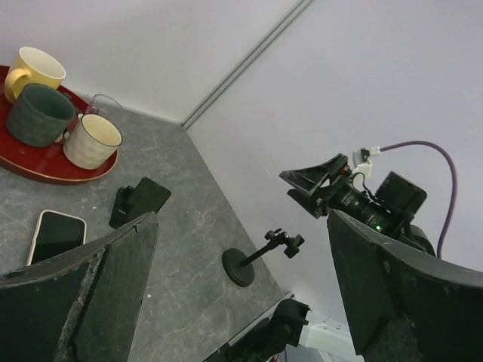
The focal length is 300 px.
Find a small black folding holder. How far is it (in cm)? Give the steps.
Location: (146, 197)
Endpoints: (112, 210), (166, 188)
Apparent size = sqrt((166 - 112)^2 + (210 - 188)^2) = 58 px
Physical size: about 11.6 cm
Depth = focal length * physical size / apparent size = 300 * 11.6 / 58 = 60.0 cm
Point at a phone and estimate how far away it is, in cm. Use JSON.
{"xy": [61, 233], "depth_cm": 48.6}
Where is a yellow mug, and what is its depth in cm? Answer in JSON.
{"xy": [32, 67], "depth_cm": 54.6}
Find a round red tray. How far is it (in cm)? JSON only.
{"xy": [44, 165], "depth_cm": 54.9}
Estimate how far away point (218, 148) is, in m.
1.098
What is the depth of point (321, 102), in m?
0.914
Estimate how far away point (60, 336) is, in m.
0.072
